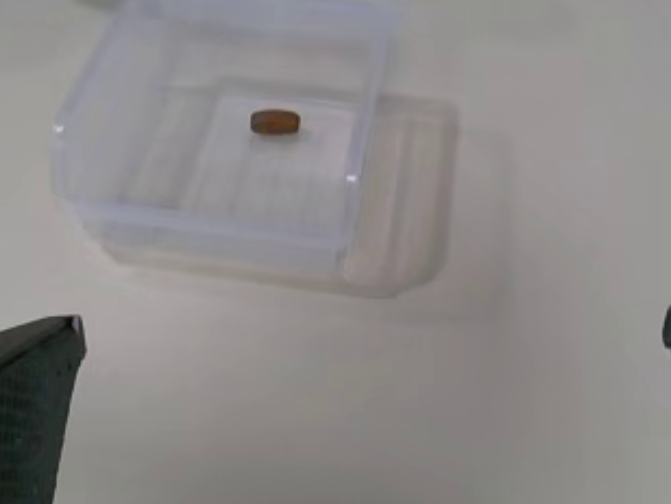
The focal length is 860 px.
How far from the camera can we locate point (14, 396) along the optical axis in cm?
8.1

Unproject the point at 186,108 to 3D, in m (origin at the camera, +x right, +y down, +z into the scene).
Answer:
(-0.063, -0.061, 0.366)

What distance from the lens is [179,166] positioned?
1.125ft

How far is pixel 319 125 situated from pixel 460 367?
12.6 centimetres

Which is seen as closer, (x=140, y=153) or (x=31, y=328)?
(x=31, y=328)

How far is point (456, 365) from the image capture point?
0.929 feet

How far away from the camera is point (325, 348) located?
0.944 ft

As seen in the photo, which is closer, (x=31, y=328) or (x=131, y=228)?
(x=31, y=328)

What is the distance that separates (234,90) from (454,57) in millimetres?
99

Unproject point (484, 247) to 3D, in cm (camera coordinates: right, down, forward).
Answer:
(5.4, -0.2, 31.7)

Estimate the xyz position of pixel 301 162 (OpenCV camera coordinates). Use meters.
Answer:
(-0.013, -0.035, 0.344)

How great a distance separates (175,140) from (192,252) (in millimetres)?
60

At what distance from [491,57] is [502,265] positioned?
0.392 ft

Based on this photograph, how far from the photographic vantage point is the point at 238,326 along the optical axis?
0.962ft

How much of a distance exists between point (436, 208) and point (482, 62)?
93 mm

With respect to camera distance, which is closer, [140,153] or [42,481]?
[42,481]

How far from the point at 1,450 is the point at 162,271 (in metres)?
0.23

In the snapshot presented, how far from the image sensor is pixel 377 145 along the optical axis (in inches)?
13.86

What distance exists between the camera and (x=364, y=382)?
278mm

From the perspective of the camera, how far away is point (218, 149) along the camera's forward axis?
349 millimetres

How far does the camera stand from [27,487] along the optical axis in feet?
0.27
